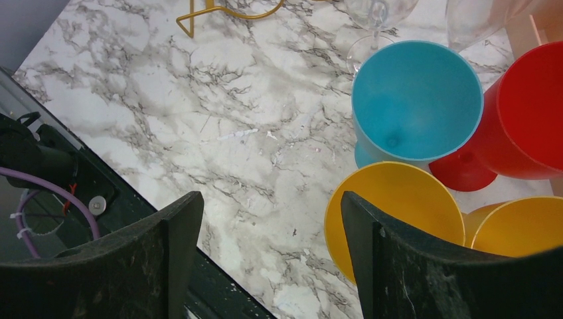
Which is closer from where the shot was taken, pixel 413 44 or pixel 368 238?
pixel 368 238

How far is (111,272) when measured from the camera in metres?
0.070

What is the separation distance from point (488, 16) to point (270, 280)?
0.329 metres

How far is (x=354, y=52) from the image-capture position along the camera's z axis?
38.2cm

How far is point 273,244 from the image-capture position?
356 millimetres

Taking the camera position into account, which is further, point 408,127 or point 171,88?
point 171,88

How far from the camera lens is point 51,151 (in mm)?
399

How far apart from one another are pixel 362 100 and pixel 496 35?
25.3 cm

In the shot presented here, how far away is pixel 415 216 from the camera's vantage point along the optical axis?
20.9cm

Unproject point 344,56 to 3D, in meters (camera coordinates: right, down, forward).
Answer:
(0.082, -0.141, 0.384)

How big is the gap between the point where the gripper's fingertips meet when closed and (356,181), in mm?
71

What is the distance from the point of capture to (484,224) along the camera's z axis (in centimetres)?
17.2

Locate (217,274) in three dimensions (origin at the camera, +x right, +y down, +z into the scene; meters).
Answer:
(-0.083, 0.143, 0.365)

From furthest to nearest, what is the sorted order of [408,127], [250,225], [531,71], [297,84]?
[297,84]
[250,225]
[408,127]
[531,71]

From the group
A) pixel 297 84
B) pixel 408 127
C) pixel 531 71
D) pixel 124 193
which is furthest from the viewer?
pixel 124 193

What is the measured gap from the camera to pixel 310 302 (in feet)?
1.092

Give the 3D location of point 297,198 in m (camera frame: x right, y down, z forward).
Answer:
(0.018, 0.046, 0.360)

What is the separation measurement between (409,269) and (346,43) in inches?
14.64

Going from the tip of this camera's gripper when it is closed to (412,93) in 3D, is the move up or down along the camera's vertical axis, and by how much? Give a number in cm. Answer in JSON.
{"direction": "up", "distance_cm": 7.7}

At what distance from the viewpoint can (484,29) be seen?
0.704 ft

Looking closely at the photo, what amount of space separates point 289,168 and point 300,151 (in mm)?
25

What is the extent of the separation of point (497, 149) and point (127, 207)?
437mm

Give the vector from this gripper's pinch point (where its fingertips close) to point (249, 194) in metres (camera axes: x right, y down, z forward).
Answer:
(-0.038, 0.024, 0.226)

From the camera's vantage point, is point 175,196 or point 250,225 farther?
point 175,196

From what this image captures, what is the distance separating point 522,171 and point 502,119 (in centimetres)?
3.8

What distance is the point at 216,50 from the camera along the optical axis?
1.420 ft

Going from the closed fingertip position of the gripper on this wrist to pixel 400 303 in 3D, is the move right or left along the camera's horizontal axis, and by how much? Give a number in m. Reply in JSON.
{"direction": "right", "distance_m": 0.036}
